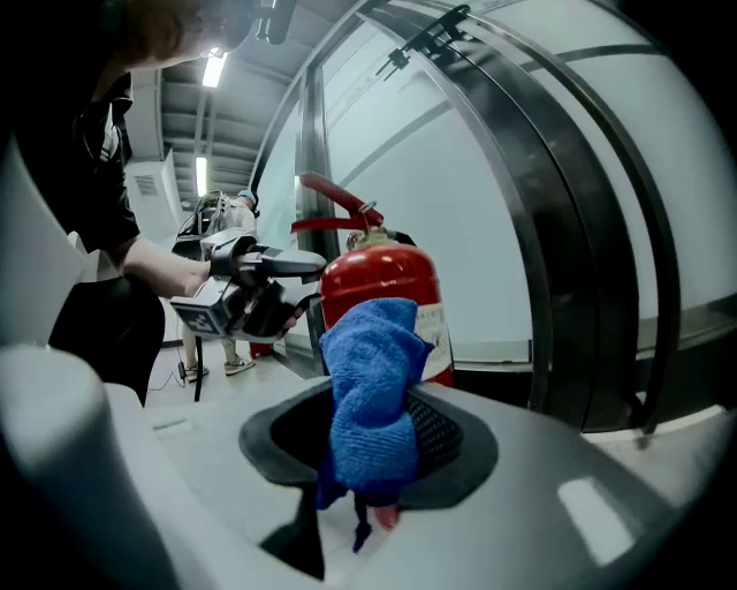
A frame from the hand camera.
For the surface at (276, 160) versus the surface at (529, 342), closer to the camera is the surface at (529, 342).
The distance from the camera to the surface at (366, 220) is 7.3 inches.
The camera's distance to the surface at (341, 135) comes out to 24.8 inches.
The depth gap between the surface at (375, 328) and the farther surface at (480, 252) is 9.1 inches.
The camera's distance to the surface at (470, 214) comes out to 12.9 inches.
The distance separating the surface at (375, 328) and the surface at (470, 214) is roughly 14.7 inches.
